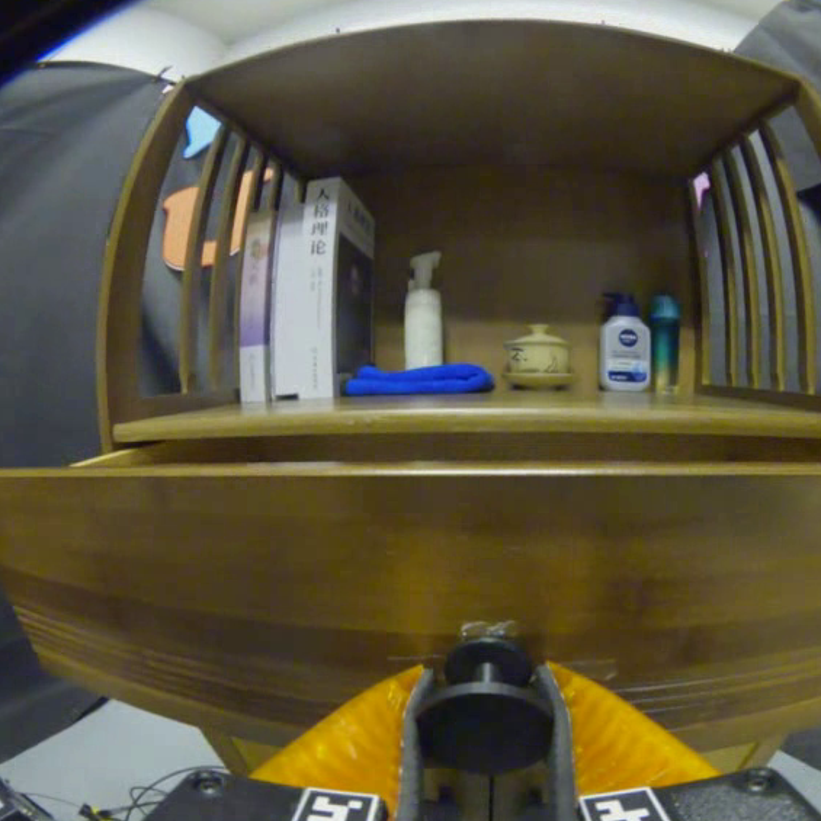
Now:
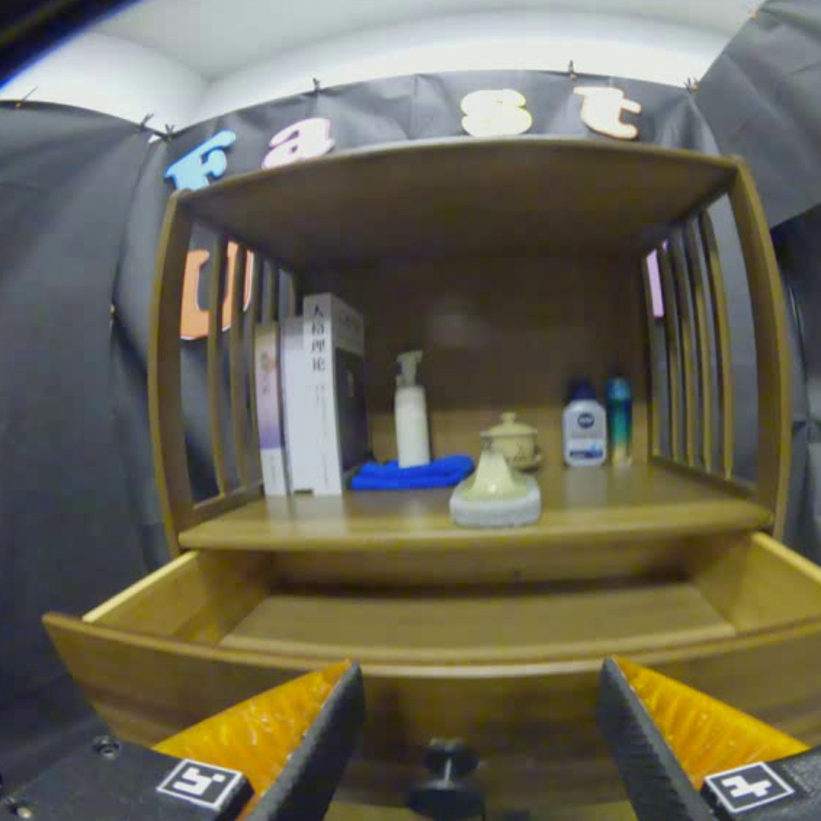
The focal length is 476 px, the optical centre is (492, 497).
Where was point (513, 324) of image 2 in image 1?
[545, 235]
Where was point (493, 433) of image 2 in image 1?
[520, 341]
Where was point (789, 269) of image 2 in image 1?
out of view
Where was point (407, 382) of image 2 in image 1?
[421, 286]
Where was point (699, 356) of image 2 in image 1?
[766, 271]
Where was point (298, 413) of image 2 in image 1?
[288, 305]
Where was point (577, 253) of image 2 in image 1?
[618, 168]
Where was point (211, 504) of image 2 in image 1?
[167, 399]
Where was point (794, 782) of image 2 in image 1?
on the gripper
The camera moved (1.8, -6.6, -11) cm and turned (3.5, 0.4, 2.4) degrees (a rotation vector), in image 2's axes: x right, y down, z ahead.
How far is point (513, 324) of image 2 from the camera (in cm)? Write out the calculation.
Same point in image 1: (545, 235)
Lens distortion: too large to triangulate
Estimated depth ≈ 66.1 cm
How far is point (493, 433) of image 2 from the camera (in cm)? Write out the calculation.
Same point in image 1: (520, 341)
Lens distortion: too large to triangulate
Estimated depth ≈ 62.3 cm
